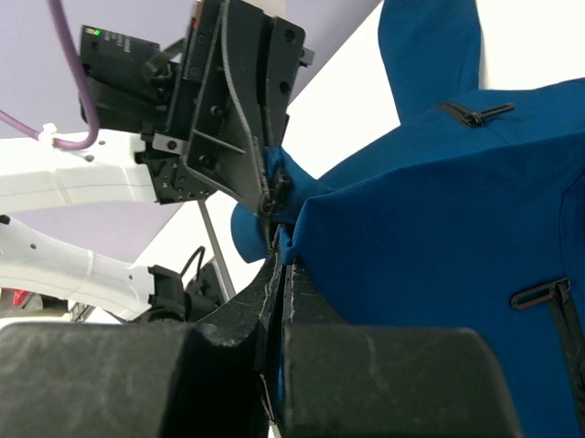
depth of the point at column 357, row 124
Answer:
56cm
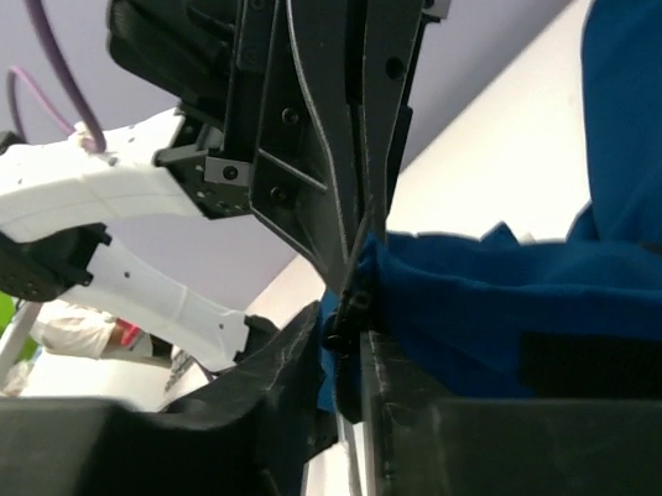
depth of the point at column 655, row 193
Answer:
36cm
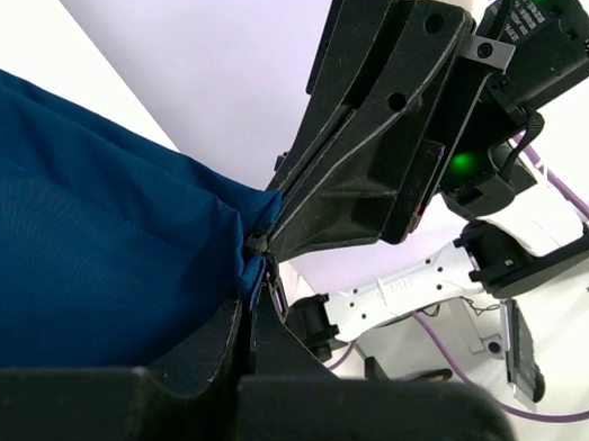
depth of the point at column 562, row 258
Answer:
47cm
